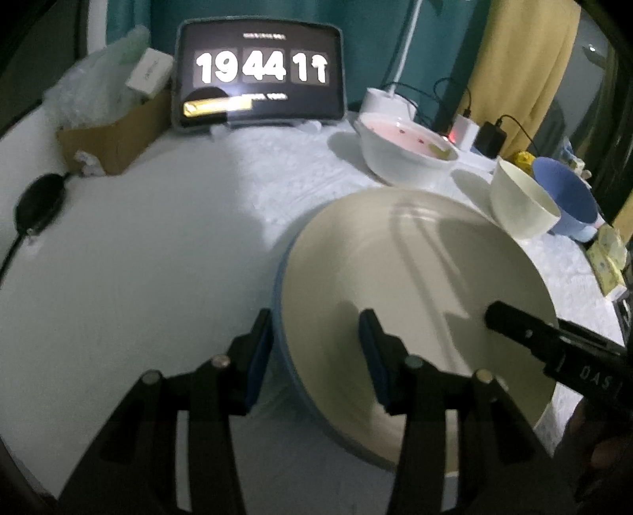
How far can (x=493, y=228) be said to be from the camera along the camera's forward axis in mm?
160

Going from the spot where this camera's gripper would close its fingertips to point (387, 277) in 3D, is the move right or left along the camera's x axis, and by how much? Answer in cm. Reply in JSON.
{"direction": "right", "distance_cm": 4.7}

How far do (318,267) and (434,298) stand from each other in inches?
3.19

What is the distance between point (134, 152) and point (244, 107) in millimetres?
154

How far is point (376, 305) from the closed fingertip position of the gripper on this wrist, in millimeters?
38

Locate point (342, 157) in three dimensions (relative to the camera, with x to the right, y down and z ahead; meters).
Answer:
(0.034, -0.117, 0.274)

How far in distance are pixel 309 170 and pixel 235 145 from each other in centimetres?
9.9

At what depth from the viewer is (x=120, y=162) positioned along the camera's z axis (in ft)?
0.64

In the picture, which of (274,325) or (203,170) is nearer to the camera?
(274,325)

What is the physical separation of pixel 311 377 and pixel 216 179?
0.646 feet

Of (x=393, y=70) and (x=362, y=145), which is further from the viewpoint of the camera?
(x=393, y=70)

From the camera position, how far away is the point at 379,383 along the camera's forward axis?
2.98 inches

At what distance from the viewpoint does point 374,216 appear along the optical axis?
17.1 centimetres

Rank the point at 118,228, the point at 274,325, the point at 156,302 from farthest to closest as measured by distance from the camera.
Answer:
the point at 118,228 > the point at 156,302 > the point at 274,325

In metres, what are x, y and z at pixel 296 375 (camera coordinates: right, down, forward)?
(-0.007, 0.047, 0.087)

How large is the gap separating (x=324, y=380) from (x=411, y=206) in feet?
0.48

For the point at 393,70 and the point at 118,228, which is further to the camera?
the point at 393,70

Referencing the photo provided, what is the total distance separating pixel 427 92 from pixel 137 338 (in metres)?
0.54

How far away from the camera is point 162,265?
0.14 meters

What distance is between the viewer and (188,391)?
0.07 meters

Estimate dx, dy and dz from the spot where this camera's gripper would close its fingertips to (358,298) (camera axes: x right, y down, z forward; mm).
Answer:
(26, -10, 8)

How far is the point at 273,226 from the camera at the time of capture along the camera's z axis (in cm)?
18.5

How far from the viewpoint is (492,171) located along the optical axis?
366 mm

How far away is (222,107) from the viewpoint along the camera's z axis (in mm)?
259

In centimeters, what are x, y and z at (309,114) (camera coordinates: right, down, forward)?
(-0.7, -20.2, 30.6)

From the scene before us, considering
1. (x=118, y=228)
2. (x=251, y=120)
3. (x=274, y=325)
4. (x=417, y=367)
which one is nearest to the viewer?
(x=417, y=367)

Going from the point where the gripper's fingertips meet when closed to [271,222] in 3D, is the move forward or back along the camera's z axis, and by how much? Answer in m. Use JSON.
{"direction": "forward", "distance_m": 0.056}
